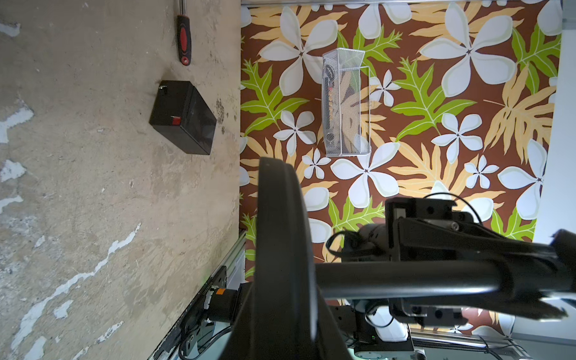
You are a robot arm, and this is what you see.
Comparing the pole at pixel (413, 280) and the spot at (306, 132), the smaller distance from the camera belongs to the pole at pixel (413, 280).
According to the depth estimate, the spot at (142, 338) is 31 cm from the camera.
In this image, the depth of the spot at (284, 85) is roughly 72 cm.
